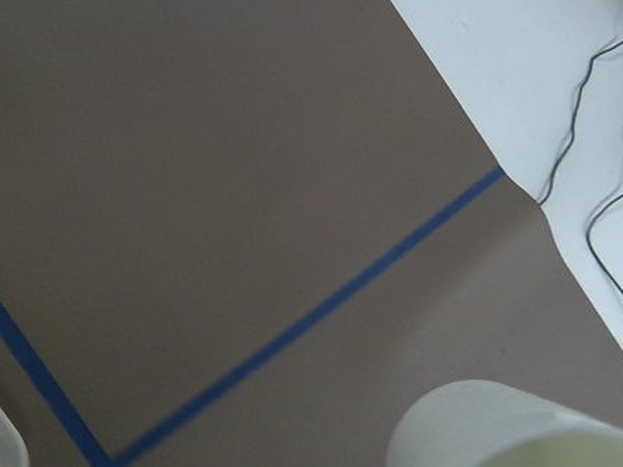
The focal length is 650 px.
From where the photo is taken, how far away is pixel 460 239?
0.534m

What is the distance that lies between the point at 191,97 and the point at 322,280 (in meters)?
0.159

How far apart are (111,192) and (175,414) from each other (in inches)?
5.62

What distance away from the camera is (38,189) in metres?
0.401

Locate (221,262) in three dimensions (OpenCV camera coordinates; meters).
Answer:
(-0.059, 0.019, 0.438)

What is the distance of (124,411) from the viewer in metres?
0.387

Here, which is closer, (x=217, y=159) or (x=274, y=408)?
(x=274, y=408)

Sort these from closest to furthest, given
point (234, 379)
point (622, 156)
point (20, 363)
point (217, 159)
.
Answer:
point (20, 363)
point (234, 379)
point (217, 159)
point (622, 156)

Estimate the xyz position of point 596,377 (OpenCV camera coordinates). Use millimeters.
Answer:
(248, 126, 559)

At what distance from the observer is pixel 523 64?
79.8cm

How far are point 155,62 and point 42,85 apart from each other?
7.6 cm

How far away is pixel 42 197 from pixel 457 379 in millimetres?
316

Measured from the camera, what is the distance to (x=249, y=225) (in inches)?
17.91

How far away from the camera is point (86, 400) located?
0.380 metres

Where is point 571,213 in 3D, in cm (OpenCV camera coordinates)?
(30.8, -2.4, 75.9)

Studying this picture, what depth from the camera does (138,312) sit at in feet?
1.332

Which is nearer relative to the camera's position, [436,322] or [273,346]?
[273,346]

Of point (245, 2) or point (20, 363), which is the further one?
point (245, 2)

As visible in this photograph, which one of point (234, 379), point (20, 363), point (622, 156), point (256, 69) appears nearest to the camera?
point (20, 363)

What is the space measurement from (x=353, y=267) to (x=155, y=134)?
16.8 centimetres

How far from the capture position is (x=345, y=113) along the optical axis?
51.9 cm

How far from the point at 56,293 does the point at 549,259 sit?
0.402m

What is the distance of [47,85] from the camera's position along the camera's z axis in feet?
1.382
